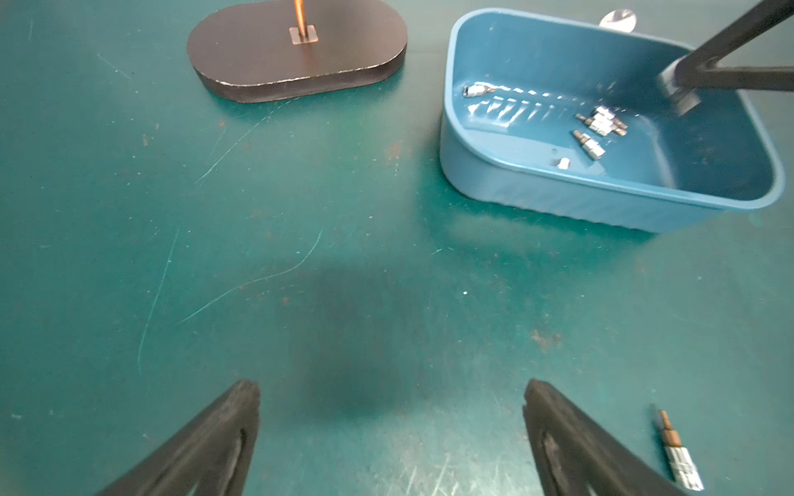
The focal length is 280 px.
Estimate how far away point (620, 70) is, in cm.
25.4
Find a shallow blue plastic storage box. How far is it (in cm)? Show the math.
Pixel: (559, 201)
Endpoints: (598, 222), (631, 32)
Span in pixels = √((631 − 598)² + (222 − 32)²) = 193 px
Physical span ≈ 15.6 cm
Distance from the camera = focal length × physical span ÷ span in pixels = 280 × 15.6 ÷ 193 = 22.6 cm
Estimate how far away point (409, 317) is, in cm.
19.7
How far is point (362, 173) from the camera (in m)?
0.24
